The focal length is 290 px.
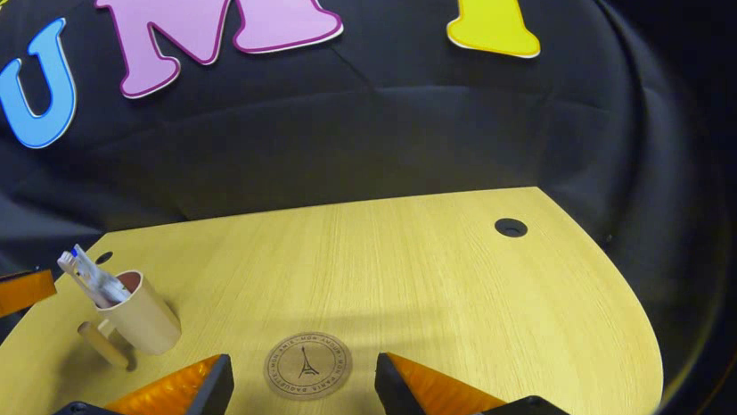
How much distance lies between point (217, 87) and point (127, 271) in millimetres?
325

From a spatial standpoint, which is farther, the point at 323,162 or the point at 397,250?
the point at 323,162

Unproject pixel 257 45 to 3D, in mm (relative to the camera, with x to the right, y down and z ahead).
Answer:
(-137, -269, 326)

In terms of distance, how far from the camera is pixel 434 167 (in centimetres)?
48.3

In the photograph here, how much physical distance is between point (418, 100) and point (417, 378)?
1.338 ft

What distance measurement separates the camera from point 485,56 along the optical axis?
36.2 centimetres

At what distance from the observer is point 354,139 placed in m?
0.445

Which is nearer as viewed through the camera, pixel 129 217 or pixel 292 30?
pixel 292 30

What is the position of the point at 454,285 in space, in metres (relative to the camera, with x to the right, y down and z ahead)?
(0.104, 0.097, 0.311)

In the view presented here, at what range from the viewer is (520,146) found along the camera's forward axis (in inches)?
17.91

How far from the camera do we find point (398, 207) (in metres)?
0.488

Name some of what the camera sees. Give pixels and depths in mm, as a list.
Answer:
- round cork coaster [307,365]: 227 mm

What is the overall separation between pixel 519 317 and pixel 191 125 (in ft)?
1.797

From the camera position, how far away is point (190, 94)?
1.157 ft

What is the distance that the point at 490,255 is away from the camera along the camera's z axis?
0.349 meters

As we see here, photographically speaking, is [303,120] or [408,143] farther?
[408,143]

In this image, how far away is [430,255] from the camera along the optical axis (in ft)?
1.196

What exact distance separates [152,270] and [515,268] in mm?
572
